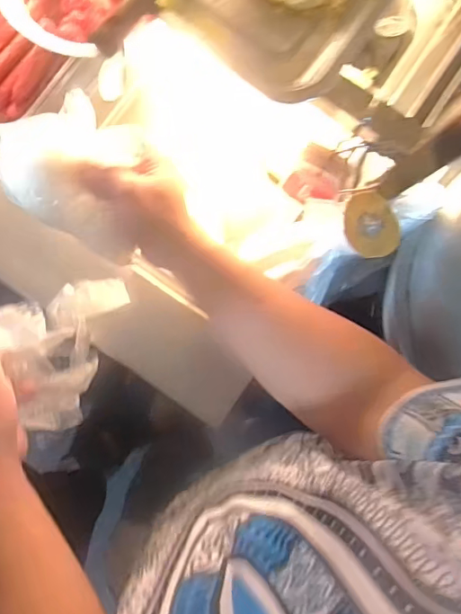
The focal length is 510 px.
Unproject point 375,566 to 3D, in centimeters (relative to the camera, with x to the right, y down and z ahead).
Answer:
(7.1, 12.7, 26.1)

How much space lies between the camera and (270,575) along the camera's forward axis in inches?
12.11

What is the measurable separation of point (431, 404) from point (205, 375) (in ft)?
0.979

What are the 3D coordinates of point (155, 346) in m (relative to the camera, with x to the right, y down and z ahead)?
(-0.090, 0.045, 0.608)

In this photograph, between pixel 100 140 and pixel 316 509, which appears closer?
pixel 316 509

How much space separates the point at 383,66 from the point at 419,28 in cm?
6.4

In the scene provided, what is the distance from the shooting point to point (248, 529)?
356 millimetres

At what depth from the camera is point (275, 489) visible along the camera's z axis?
15.20 inches

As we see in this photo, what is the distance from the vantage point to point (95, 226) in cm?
45.9

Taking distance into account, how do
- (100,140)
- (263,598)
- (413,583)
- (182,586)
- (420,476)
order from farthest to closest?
(100,140) > (182,586) > (420,476) > (263,598) > (413,583)

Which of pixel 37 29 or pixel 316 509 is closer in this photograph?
pixel 316 509

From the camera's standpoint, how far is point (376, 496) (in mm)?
304

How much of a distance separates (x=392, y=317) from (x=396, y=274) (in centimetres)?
4.6

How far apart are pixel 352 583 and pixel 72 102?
0.444 m

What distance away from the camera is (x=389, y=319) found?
54.2 cm

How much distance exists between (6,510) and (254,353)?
228 mm

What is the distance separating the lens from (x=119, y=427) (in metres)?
1.368

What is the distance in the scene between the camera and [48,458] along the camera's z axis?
132.8cm

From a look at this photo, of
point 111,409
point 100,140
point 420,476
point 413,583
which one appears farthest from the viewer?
point 111,409

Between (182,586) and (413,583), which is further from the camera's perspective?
(182,586)

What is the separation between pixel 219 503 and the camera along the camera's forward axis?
1.376 ft

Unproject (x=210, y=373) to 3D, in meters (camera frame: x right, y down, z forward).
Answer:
(-0.024, 0.076, 0.602)
